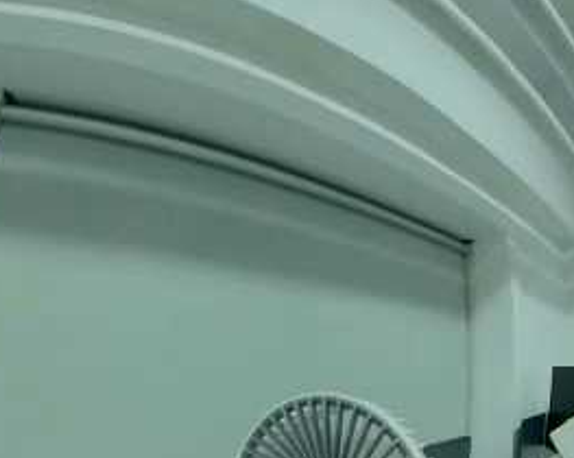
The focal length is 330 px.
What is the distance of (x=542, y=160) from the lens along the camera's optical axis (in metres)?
1.614

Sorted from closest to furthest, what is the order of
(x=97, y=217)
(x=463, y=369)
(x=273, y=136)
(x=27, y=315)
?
(x=27, y=315), (x=97, y=217), (x=273, y=136), (x=463, y=369)

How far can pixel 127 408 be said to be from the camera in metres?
0.591

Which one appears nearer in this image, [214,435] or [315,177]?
[214,435]

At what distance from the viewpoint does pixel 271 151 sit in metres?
0.969

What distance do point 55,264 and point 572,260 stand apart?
100.73 inches

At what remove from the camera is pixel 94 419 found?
0.551m

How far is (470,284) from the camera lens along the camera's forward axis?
4.405 ft

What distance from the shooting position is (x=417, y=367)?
1.053 m

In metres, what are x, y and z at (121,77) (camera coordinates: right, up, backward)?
(-0.359, 0.354, -0.703)

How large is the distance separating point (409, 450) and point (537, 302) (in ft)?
5.520

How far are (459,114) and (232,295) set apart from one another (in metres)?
0.993

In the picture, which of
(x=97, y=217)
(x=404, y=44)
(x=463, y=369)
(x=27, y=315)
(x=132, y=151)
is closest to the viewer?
(x=27, y=315)

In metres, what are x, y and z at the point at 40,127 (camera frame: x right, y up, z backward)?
(-0.591, 0.282, -0.723)

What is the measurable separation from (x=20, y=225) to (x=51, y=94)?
0.327m

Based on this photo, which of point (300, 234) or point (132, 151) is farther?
point (300, 234)

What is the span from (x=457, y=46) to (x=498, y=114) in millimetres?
776

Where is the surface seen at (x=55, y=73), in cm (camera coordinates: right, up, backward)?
(-50.3, 37.9, -66.1)

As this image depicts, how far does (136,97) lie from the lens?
0.761 m

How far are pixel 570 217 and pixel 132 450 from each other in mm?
2406

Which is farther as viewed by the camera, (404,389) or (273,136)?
(404,389)

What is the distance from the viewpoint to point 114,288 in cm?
68.1

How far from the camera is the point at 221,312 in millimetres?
780
